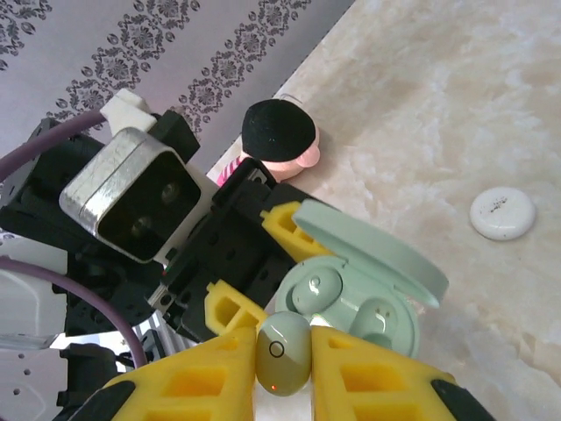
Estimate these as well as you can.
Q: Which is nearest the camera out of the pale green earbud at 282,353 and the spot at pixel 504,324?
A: The pale green earbud at 282,353
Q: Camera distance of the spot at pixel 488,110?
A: 36.6 cm
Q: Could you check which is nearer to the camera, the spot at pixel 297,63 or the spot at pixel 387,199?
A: The spot at pixel 387,199
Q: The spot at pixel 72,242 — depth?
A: 21.0 cm
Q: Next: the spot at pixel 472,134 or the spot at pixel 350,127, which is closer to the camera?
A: The spot at pixel 472,134
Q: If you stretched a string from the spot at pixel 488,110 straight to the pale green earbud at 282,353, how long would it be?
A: 38.7 cm
